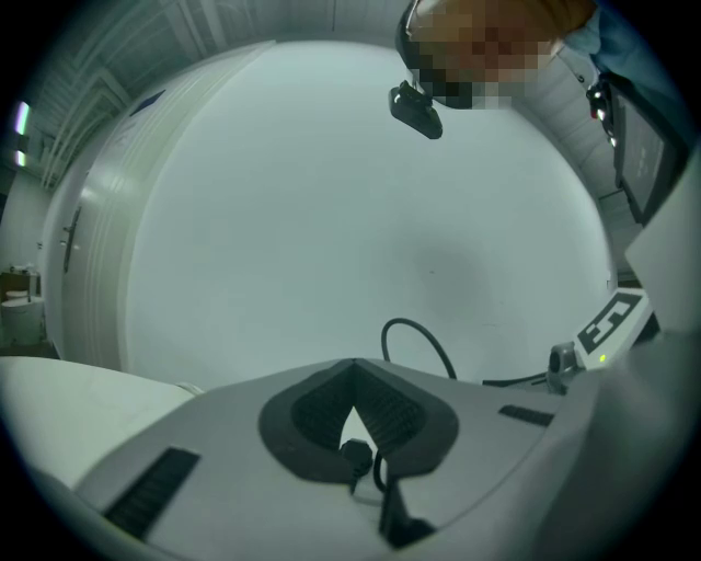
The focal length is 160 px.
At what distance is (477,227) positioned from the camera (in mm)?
262

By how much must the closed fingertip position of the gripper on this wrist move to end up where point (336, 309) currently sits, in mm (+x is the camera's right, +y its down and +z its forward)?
(-30, -8, 134)

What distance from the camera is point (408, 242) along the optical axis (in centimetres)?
25.2

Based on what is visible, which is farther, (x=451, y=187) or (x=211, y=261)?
(x=451, y=187)

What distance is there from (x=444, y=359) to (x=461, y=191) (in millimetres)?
318

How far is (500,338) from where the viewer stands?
10.61 inches

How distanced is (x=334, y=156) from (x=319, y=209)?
10.4 centimetres

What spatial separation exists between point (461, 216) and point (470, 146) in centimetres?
19.9

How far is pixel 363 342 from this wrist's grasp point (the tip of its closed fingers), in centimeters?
14.7

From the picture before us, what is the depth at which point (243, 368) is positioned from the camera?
0.756 ft

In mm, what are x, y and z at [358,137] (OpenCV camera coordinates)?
(13, -257, 246)

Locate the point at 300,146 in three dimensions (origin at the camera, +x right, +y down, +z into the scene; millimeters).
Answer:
(-89, -233, 237)

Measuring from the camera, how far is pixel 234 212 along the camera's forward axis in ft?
0.746

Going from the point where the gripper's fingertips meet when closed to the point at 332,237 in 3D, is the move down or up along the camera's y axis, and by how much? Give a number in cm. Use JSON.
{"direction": "up", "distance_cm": 11.6}

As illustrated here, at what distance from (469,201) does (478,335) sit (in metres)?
0.260

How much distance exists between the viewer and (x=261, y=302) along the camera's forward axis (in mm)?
233

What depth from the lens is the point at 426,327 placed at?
0.257 meters

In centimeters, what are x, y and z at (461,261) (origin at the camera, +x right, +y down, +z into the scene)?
(19.3, -3.1, 25.9)

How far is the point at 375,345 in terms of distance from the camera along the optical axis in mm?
252

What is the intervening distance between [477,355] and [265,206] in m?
0.470

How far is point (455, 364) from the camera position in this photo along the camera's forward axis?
0.859ft

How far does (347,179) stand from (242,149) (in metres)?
0.212

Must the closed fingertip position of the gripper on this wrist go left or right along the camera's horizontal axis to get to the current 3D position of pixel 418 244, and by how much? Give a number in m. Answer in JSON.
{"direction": "right", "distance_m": 0.100}
